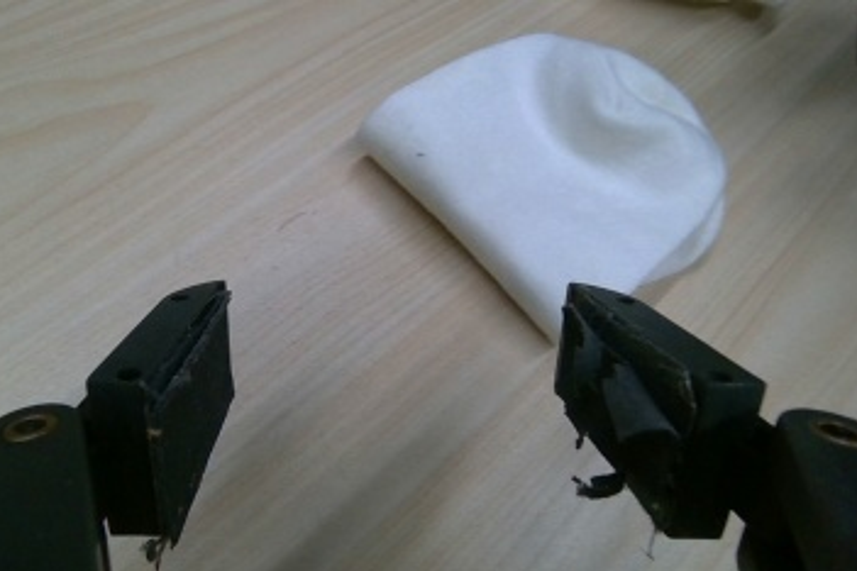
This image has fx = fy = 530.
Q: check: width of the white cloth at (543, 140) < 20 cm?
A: Yep
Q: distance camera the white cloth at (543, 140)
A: 15.4 cm
